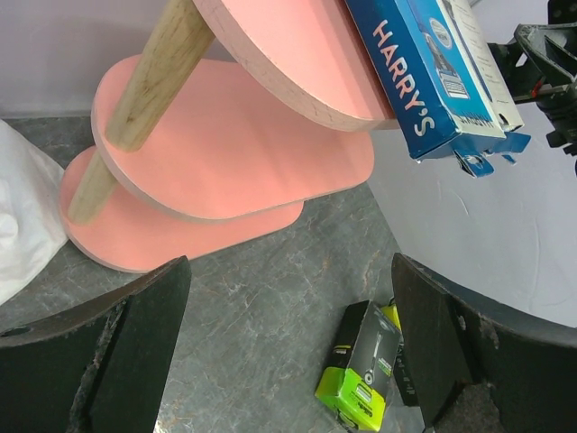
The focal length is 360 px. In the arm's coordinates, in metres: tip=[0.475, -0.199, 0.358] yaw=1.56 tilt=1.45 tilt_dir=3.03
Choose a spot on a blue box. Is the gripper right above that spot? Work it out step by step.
Blue box: at (457, 94)
Going straight down, the gripper lands at: (103, 362)
Error right in the image ≈ 0.103 m
Error up in the image ≈ 0.131 m
Image right, in the arm's axes = (cos(yaw), sin(yaw)) = (cos(1.56), sin(1.56)) = (0.011, 1.000)
Image up, in the arm's axes = (-sin(yaw), cos(yaw)) = (-1.000, 0.011)
Move = error right * image right + error up * image up = 0.103 * (0.011, 1.000) + 0.131 * (-1.000, 0.011) = (-0.130, 0.104) m
New position = tip + move = (0.475, -0.199) + (-0.130, 0.104) = (0.345, -0.095) m
Distance to move = sqrt((-0.130)^2 + 0.104^2) = 0.166 m
Lined up (within 0.02 m)? 0.166 >= 0.02, so no
